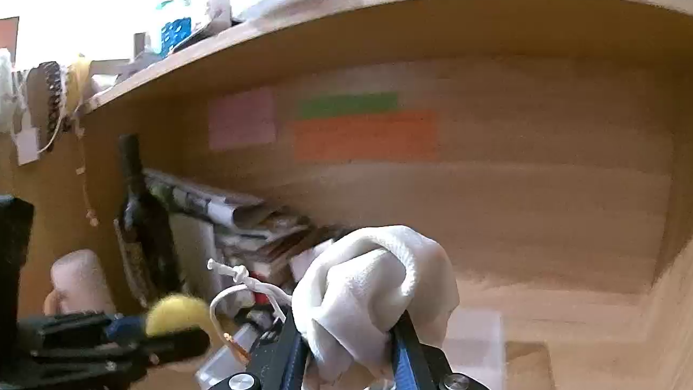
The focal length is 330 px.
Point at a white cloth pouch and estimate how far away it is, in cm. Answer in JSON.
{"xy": [375, 287], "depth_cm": 10.7}
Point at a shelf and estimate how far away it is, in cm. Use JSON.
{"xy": [408, 8], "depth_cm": 16.7}
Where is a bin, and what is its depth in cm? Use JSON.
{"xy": [478, 346], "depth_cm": 32.0}
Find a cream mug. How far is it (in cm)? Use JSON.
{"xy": [77, 281], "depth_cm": 32.2}
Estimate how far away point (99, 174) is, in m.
0.394
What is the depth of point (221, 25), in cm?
20.9
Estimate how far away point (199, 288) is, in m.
0.457
